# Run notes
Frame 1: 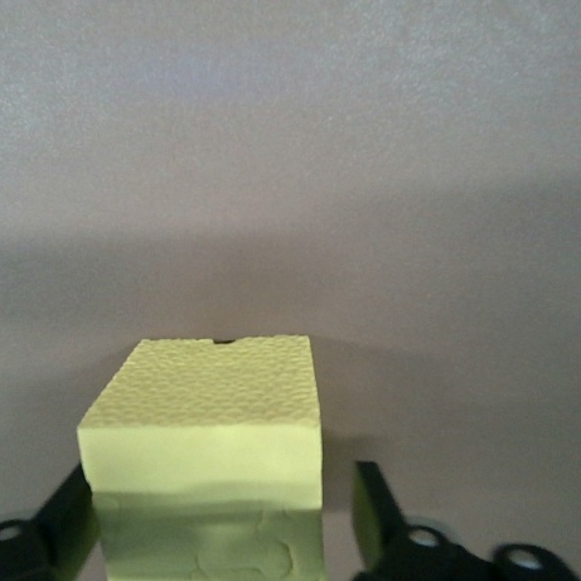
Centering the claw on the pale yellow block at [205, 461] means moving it 3 millimeters to the left and 30 millimeters up.
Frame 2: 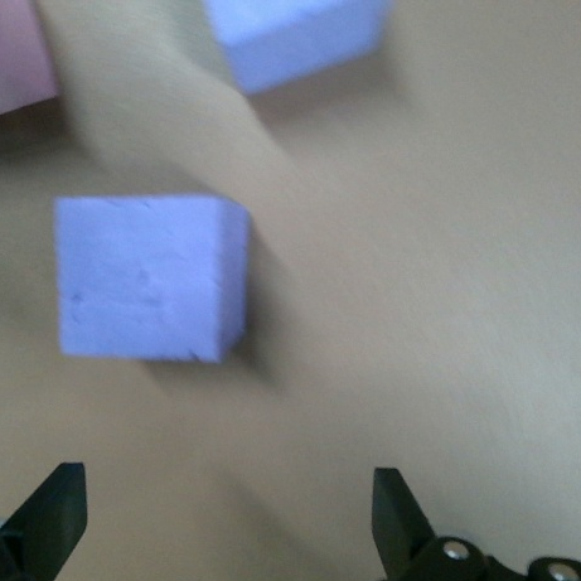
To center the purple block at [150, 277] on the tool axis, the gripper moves 29 millimeters to the left and 72 millimeters up.
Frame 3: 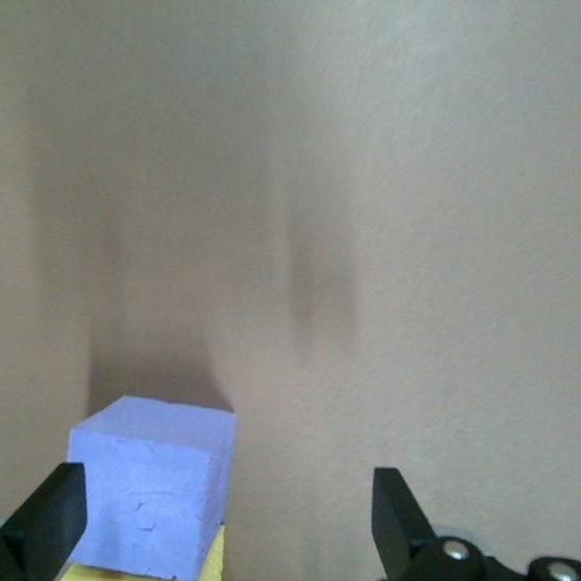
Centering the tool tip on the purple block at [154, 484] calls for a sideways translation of 33 millimeters to the left.
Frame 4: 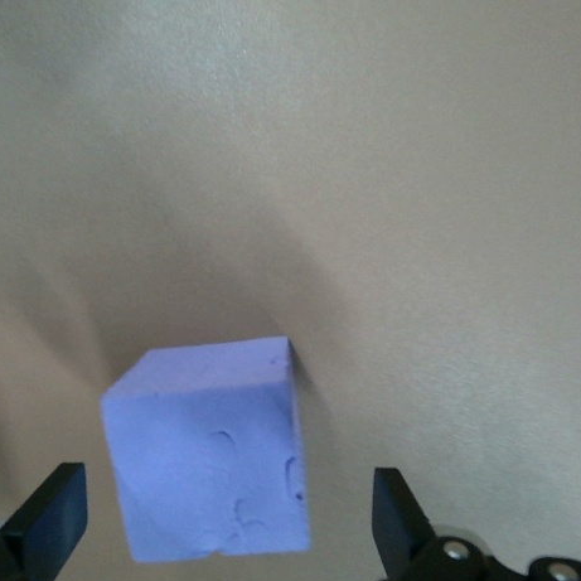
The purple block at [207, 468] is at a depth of 153 millimeters.
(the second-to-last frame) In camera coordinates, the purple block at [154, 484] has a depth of 197 millimeters.
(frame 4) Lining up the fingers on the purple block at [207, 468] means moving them 7 millimeters to the left and 13 millimeters up.
